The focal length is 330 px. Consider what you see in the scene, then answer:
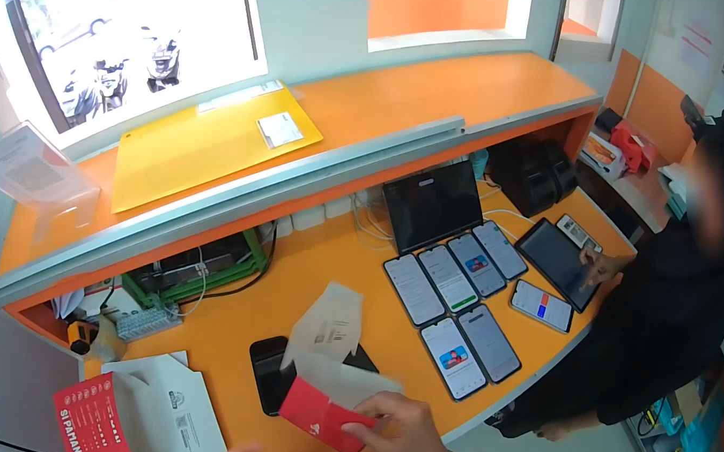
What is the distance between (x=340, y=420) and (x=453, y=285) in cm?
43.7

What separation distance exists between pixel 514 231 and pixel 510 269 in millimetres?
122

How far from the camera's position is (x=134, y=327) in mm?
542

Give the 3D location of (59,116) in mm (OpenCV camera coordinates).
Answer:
(-1951, -708, 1371)

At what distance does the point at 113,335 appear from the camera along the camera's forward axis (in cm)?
51.1

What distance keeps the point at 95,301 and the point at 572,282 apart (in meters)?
1.06

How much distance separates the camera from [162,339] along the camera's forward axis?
568mm

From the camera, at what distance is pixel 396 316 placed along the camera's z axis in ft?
2.10

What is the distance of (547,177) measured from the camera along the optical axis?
2.659 ft

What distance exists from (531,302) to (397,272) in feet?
1.06

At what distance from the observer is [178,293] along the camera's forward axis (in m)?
0.60

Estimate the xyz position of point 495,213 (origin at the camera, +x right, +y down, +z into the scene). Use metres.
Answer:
(0.350, -0.029, 0.810)

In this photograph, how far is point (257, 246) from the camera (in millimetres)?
626

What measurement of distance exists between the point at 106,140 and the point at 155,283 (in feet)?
1.02

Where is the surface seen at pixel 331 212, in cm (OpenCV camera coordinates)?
(-7.4, -3.2, 80.0)

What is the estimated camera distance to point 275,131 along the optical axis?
1.638 feet

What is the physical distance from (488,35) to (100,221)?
3.475 ft

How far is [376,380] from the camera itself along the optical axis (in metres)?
0.50
